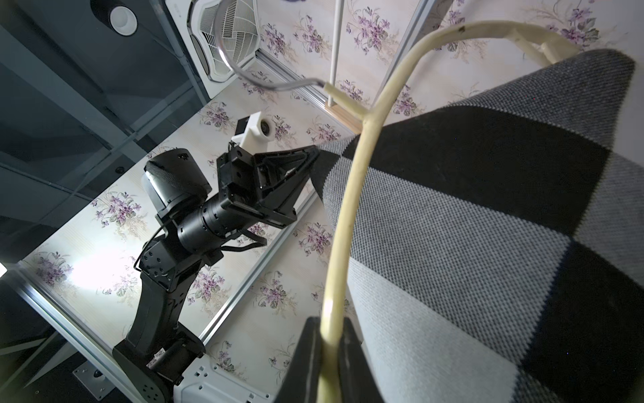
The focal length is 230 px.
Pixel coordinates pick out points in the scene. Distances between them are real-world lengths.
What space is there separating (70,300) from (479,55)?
4.125 feet

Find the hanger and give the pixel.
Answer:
(352, 195)

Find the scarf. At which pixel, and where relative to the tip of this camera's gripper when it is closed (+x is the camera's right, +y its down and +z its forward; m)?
(487, 227), offset (0.081, -0.038, 0.018)

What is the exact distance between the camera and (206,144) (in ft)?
2.772

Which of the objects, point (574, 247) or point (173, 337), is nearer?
point (574, 247)

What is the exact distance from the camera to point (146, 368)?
367 millimetres

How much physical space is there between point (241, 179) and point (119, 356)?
1.205 ft

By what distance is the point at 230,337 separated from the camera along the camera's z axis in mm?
683

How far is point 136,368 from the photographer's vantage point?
36.1cm

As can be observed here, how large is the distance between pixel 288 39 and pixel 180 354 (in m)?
0.938

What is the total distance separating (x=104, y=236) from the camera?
0.710m

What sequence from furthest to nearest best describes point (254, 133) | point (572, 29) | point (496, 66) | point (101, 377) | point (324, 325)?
point (101, 377), point (496, 66), point (572, 29), point (254, 133), point (324, 325)

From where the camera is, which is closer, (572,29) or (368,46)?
(572,29)

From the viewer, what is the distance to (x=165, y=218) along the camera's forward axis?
11.64 inches

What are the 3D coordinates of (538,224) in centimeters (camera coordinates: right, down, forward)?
(10.1, 1.0, 10.6)

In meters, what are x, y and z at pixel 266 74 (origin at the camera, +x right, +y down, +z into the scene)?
(-0.248, -0.503, 0.966)

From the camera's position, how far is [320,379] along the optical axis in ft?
0.240

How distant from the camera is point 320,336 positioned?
0.265ft

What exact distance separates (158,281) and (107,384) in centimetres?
67.6
